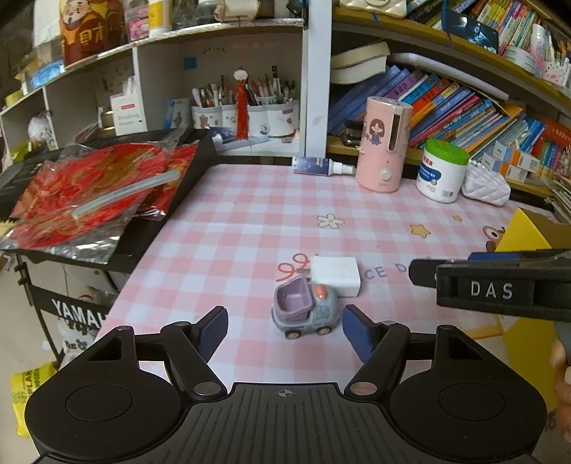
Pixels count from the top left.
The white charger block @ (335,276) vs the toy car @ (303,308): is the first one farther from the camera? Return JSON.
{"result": true}
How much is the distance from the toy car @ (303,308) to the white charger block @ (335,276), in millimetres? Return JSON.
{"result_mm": 64}
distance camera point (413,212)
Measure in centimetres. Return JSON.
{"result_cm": 41.5}
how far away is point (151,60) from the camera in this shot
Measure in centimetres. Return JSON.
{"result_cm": 48.4}
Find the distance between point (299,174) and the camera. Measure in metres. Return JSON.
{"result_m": 0.502}
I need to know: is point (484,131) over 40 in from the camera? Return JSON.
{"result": false}
